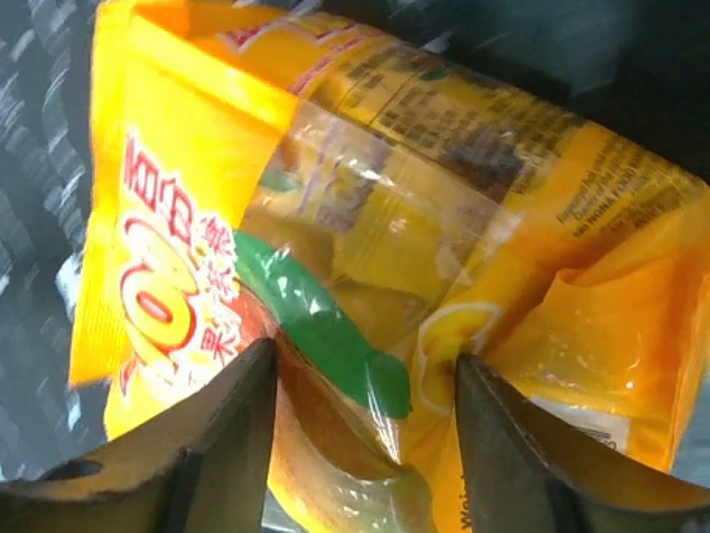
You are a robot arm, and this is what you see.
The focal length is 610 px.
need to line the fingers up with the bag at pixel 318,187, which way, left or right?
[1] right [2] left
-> 2
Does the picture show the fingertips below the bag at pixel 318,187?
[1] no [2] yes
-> 2
